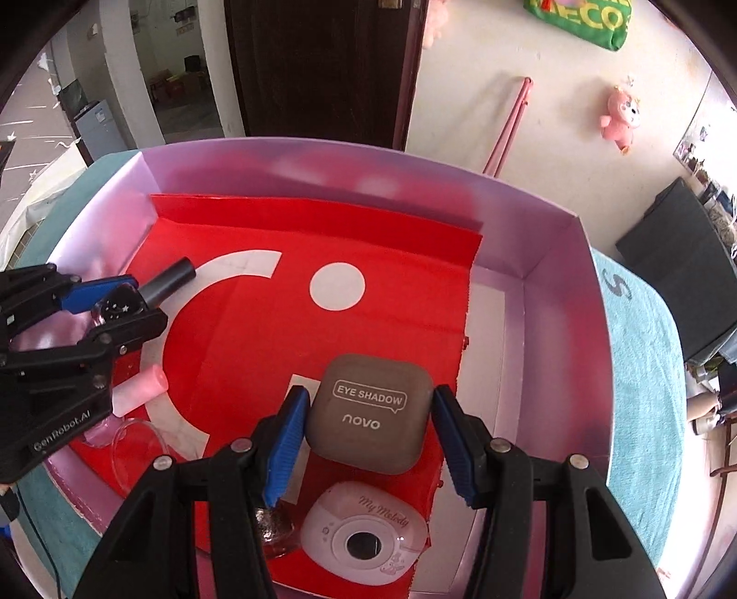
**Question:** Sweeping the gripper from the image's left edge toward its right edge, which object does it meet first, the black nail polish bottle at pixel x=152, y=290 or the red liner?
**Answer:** the black nail polish bottle

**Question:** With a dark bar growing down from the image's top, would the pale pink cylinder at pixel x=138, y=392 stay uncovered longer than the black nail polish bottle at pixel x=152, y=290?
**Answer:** yes

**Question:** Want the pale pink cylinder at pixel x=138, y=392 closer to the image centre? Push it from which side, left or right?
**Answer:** left

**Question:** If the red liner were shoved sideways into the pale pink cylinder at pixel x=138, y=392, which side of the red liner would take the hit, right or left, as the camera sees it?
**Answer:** left

